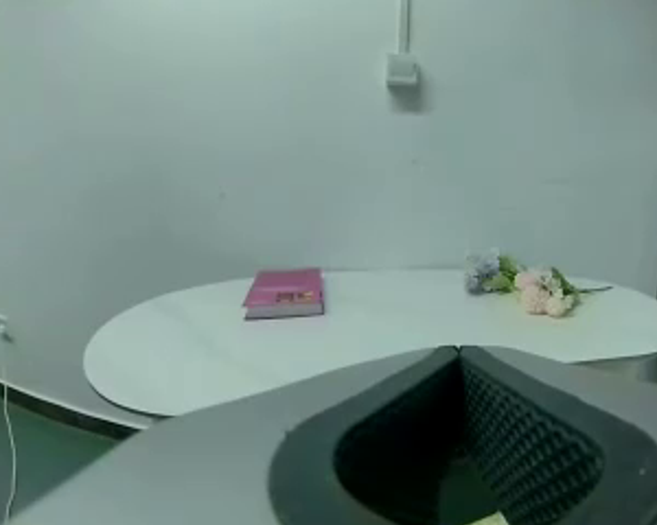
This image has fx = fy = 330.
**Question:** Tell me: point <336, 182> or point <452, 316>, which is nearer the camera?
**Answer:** point <452, 316>

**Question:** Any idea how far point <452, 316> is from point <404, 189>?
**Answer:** 391mm

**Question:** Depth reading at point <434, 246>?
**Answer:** 928mm

